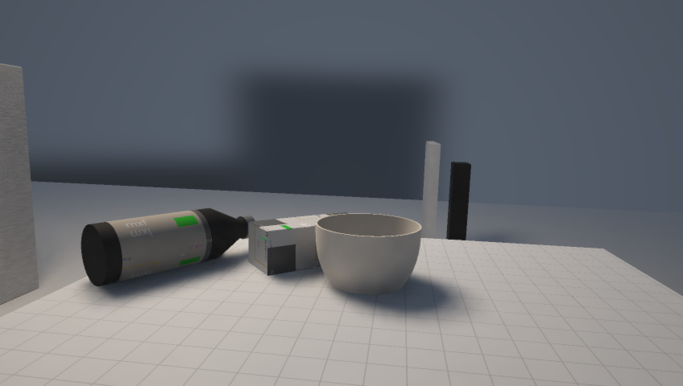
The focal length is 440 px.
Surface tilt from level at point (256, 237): 90 degrees
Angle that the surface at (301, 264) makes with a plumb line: 0 degrees
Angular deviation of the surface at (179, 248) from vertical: 1 degree
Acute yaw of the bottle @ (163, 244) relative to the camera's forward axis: 41 degrees
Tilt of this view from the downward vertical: 81 degrees
